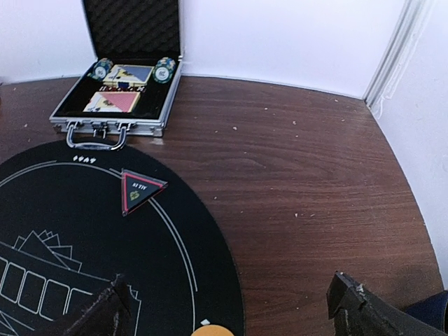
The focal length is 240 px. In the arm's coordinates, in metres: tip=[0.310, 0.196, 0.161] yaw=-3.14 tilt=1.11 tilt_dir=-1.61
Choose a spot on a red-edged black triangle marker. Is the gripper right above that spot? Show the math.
Red-edged black triangle marker: at (138, 189)
Spot straight below the gripper: (218, 315)
Gap right in the picture ~ -0.103 m
Gap up in the picture ~ 0.144 m
Picture right, in the arm's axes = (cos(yaw), sin(yaw)) = (cos(-3.14), sin(-3.14)) = (-1.000, -0.002)
Picture up, in the arm's axes = (-sin(yaw), cos(yaw)) = (0.002, -1.000)
Move = gap right * picture right + gap up * picture up = -0.103 * (-1.000, -0.002) + 0.144 * (0.002, -1.000) = (0.103, -0.144) m
Target = tip + move = (0.310, 0.196) + (0.103, -0.144) = (0.413, 0.052) m
Distance to move = sqrt(0.103**2 + (-0.144)**2) = 0.177 m
Lined up (within 0.02 m)? 0.177 >= 0.02, so no
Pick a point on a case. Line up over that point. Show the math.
Case: at (115, 91)
Spot straight below the gripper: (218, 315)
Gap right in the picture ~ -0.199 m
Gap up in the picture ~ 0.343 m
Picture right, in the arm's axes = (cos(yaw), sin(yaw)) = (cos(-3.14), sin(-3.14)) = (-1.000, -0.002)
Picture up, in the arm's axes = (-sin(yaw), cos(yaw)) = (0.002, -1.000)
Move = gap right * picture right + gap up * picture up = -0.199 * (-1.000, -0.002) + 0.343 * (0.002, -1.000) = (0.200, -0.343) m
Target = tip + move = (0.310, 0.196) + (0.200, -0.343) = (0.510, -0.147) m
Distance to move = sqrt(0.200**2 + (-0.343)**2) = 0.397 m
Already lined up (within 0.02 m)? 0.397 >= 0.02, so no
